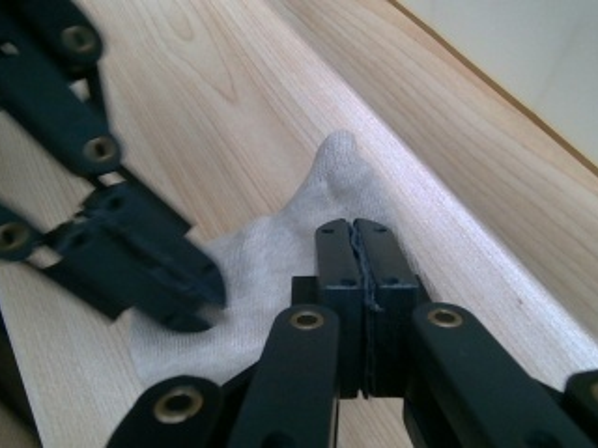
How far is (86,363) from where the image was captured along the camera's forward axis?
0.150 metres

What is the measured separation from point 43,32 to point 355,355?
0.083 metres

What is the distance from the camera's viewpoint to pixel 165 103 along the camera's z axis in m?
0.189

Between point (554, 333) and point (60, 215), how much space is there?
0.194 metres

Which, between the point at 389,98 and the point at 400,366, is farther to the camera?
the point at 389,98

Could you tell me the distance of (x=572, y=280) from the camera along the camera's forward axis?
130mm

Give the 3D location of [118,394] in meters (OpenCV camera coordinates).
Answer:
(-0.063, 0.060, 0.144)

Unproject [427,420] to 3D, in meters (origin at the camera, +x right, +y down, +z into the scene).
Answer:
(0.019, 0.030, 0.061)

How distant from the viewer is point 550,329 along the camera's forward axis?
0.126 m

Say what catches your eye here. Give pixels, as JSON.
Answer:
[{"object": "small white cloth", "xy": [294, 243]}]

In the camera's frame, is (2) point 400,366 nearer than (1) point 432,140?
Yes

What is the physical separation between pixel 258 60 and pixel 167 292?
0.132 metres

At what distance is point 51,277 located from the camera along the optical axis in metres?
0.086

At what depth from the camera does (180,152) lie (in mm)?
178

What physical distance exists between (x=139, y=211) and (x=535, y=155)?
13.9 cm

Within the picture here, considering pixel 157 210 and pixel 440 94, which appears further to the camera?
pixel 440 94

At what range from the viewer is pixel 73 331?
15.6cm

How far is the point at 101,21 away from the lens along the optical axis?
219 mm
